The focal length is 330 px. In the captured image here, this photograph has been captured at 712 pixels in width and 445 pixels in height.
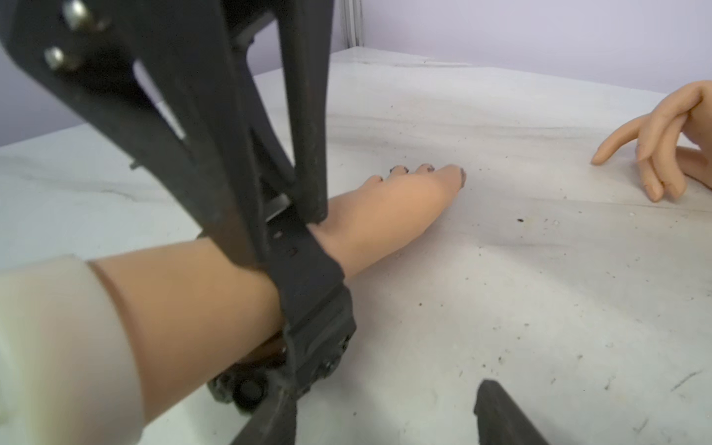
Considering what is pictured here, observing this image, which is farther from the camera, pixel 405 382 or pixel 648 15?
pixel 648 15

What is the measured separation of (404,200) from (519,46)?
488mm

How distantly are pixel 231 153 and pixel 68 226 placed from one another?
0.897 ft

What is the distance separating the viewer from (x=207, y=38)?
0.068 meters

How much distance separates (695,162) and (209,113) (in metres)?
0.328

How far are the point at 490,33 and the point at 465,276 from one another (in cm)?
49.0

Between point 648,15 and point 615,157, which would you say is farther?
point 648,15

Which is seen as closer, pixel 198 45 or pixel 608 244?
pixel 198 45

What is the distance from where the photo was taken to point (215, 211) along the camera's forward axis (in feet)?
0.304

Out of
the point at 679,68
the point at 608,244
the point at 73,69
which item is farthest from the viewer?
the point at 679,68

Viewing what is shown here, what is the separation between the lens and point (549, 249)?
19.9cm

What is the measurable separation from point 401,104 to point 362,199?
1.007 ft

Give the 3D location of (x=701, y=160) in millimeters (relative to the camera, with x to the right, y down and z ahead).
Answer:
(258, -43, 226)

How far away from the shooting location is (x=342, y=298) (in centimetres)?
11.8

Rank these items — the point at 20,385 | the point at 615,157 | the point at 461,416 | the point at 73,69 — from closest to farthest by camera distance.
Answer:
the point at 20,385
the point at 73,69
the point at 461,416
the point at 615,157

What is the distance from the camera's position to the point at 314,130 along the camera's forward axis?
10.0 centimetres

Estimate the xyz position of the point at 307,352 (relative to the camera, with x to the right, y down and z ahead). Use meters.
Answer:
(-0.015, 0.039, 0.110)

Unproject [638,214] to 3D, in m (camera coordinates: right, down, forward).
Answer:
(0.196, -0.005, 0.214)

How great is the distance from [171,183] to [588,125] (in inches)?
14.99

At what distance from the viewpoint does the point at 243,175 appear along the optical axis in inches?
3.26

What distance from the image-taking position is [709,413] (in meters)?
0.123

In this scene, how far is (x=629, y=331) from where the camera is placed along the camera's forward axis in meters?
0.153

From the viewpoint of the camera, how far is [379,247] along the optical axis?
0.481 feet
